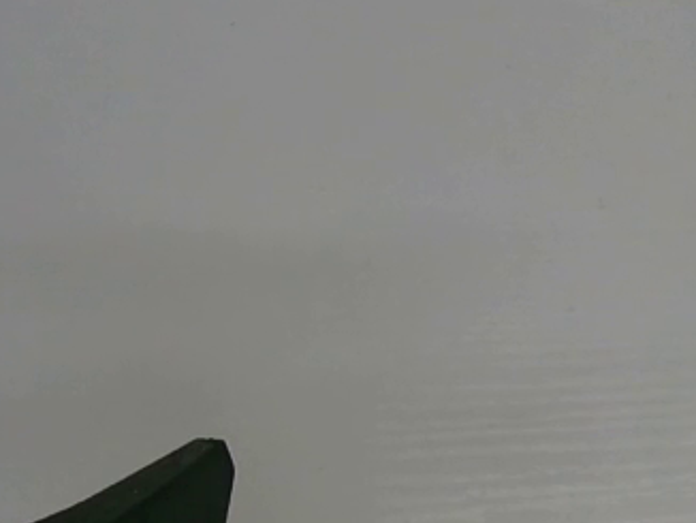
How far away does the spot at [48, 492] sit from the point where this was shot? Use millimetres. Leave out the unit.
226
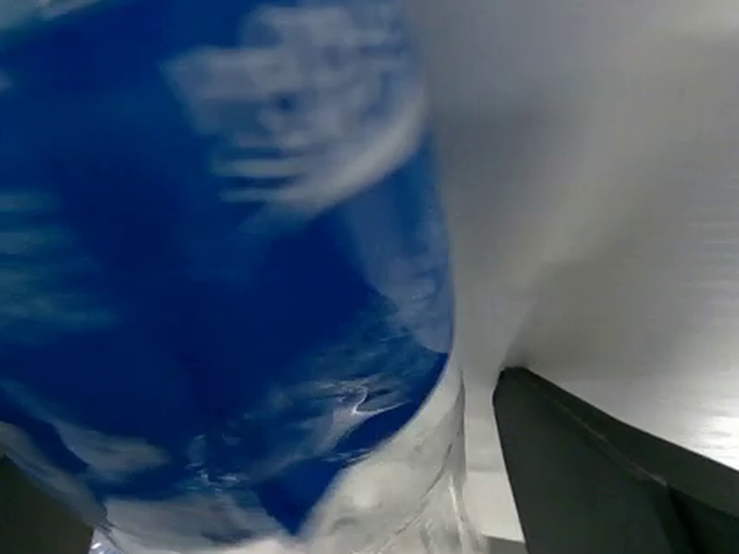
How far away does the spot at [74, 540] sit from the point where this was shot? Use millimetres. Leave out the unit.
113
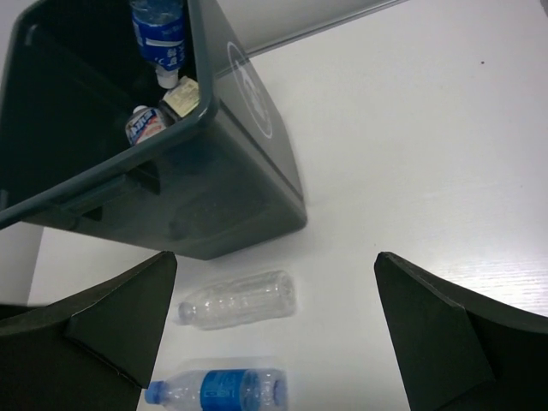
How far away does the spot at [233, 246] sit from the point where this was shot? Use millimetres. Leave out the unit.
553
